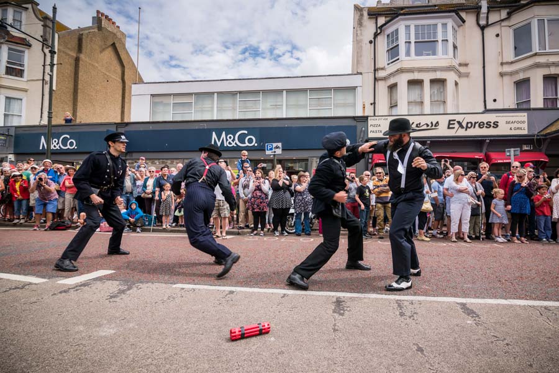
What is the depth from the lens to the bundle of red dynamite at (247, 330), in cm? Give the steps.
Opposite edges: (229, 335), (271, 327)
Real size parallel to the image plane ≈ 34.0 cm
Apparent size = sqrt((271 - 229)^2 + (335 - 327)^2) = 43 px
Focal length ≈ 320 px
Distance from the camera = focal length * real size / apparent size = 320 * 34.0 / 43 = 253.0 cm
